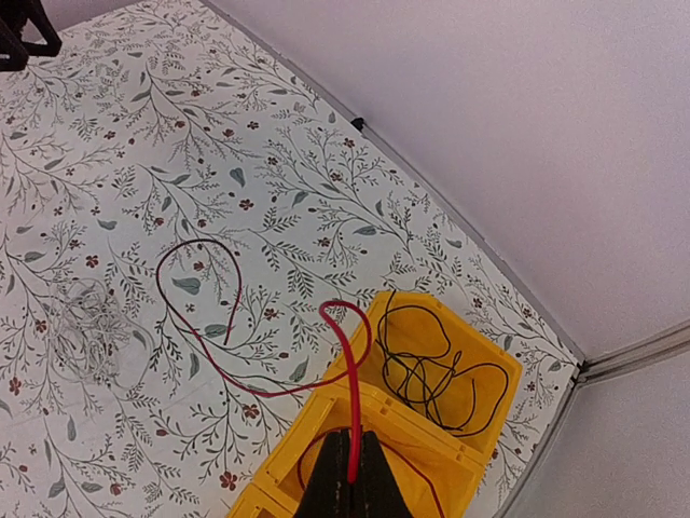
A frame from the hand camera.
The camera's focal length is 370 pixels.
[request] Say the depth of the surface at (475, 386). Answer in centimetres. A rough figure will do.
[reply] Depth: 40 cm.
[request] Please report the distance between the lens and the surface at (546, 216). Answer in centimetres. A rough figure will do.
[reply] Roughly 45 cm.
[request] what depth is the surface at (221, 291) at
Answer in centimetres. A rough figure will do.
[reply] Roughly 38 cm from the viewpoint.
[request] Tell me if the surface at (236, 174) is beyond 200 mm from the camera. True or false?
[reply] true
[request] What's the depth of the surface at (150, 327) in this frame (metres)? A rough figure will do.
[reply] Its depth is about 0.34 m.
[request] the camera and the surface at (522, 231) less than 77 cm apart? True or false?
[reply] true
